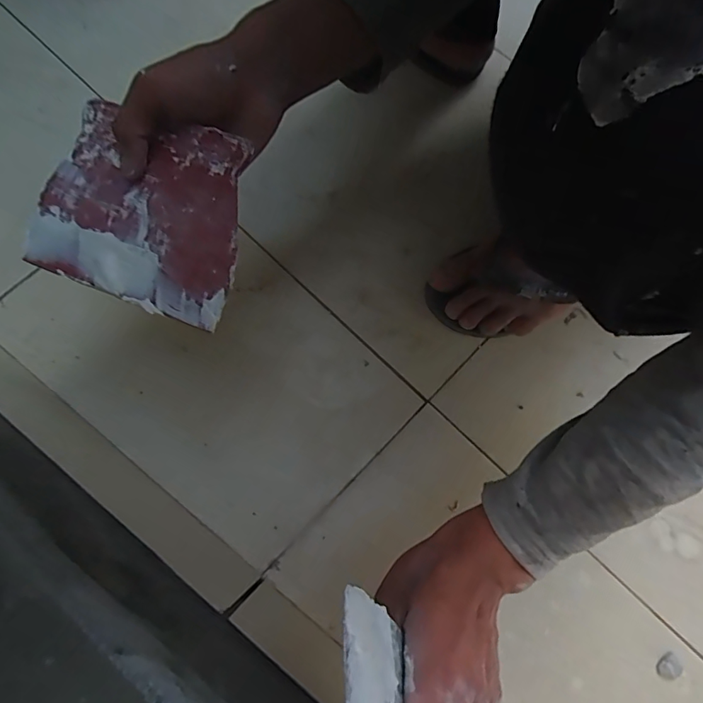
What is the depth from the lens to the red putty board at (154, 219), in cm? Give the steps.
Opposite edges: (39, 196), (236, 262)
True size parallel to the image plane: about 14.2 cm
Size in pixels = sqrt((236 - 39)^2 + (262 - 196)^2) = 208 px
Focal length: about 470 px
Depth = focal length * true size / size in pixels = 470 * 14.2 / 208 = 32.1 cm
